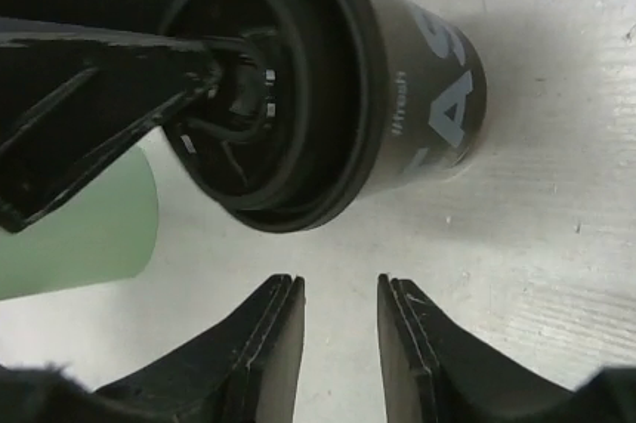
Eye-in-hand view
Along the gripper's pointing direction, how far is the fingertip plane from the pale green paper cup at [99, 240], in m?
0.131
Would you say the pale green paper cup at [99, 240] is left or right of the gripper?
left
